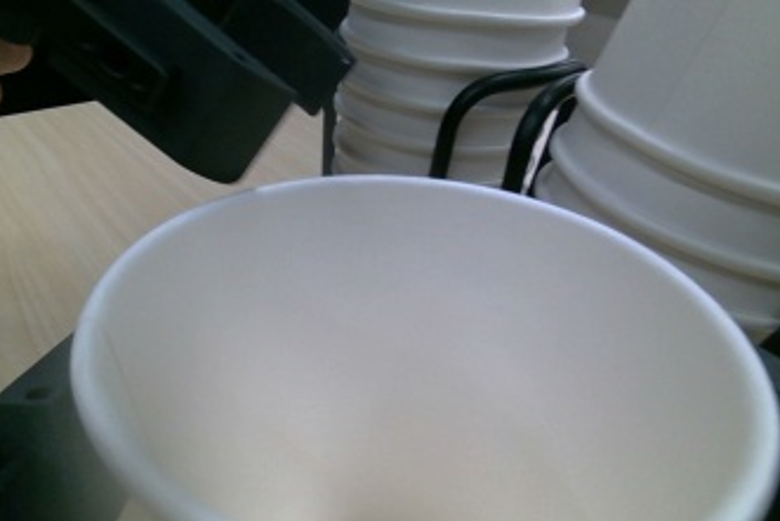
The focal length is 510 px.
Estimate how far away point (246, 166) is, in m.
0.096
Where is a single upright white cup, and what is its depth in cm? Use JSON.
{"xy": [411, 354], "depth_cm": 10.3}
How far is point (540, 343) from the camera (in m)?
0.091
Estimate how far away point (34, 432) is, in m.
0.064
